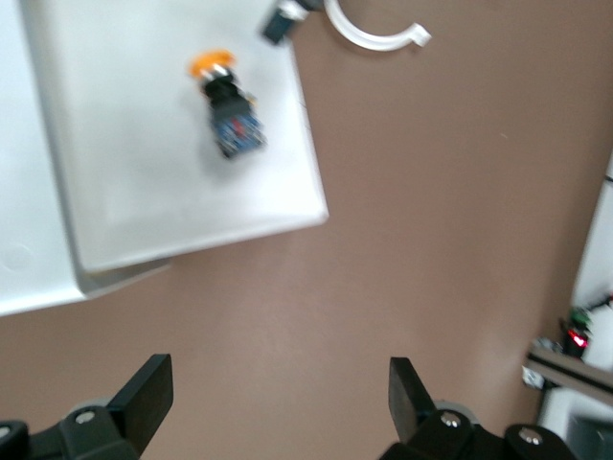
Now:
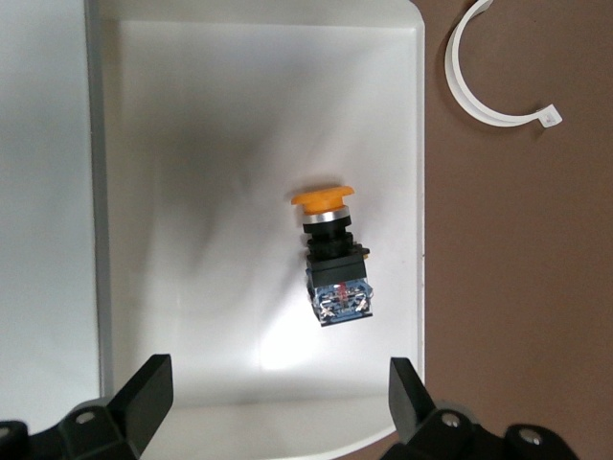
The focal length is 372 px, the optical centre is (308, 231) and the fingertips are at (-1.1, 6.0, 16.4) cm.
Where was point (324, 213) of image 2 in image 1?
[211, 69]
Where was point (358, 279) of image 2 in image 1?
[250, 117]
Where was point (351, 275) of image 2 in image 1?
[242, 112]
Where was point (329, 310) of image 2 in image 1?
[232, 143]
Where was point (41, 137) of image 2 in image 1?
out of view
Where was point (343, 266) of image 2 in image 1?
[234, 105]
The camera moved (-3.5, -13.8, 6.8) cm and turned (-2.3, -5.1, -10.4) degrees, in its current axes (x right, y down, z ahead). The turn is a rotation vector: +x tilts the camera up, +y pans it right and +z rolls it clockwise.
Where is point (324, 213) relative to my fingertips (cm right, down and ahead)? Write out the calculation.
In image 1: (211, 69)
Lens distortion: small
Corrected for the turn = (211, 69) rotated by (2.3, 5.1, 10.4) degrees = (276, 42)
Shift in y = 42 - 213 = -171 px
Pixels from centre = 42 - 231 = -189 px
Depth = (focal length · move down - pixels from centre · move ahead) / shift = (372 · (-13.8) - (-189) · 6.8) / (-171) = (-5133.6 - (-1285.2)) / (-171) = -3848.4 / (-171) = 22.5 cm
Right of the camera = (x - centre x) · depth / focal length = (324 - 308) · 22.5 / 372 = 1.0 cm
Down from the camera = (y - centre y) · depth / focal length = (213 - 231) · 22.5 / 372 = -1.1 cm
Offset = (right, down, depth) - fingertips = (1.0, -1.1, 22.5) - (-1.1, 6.0, 16.4) = (2.1, -7.1, 6.1) cm
Between the fingers? no
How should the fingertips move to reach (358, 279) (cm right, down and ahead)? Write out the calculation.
In image 1: (250, 117)
Lens distortion: small
Corrected for the turn = (250, 117) rotated by (2.3, 5.1, 10.4) degrees = (306, 96)
Shift in y = 96 - 279 = -183 px
Pixels from centre = 96 - 231 = -135 px
Depth = (focal length · move down - pixels from centre · move ahead) / shift = (372 · (-13.8) - (-135) · 6.8) / (-183) = (-5133.6 - (-918)) / (-183) = -4215.6 / (-183) = 23.0 cm
Right of the camera = (x - centre x) · depth / focal length = (358 - 308) · 23.0 / 372 = 3.1 cm
Down from the camera = (y - centre y) · depth / focal length = (279 - 231) · 23.0 / 372 = 3.0 cm
Offset = (right, down, depth) - fingertips = (3.1, 3.0, 23.0) - (-1.1, 6.0, 16.4) = (4.2, -3.0, 6.6) cm
Between the fingers? no
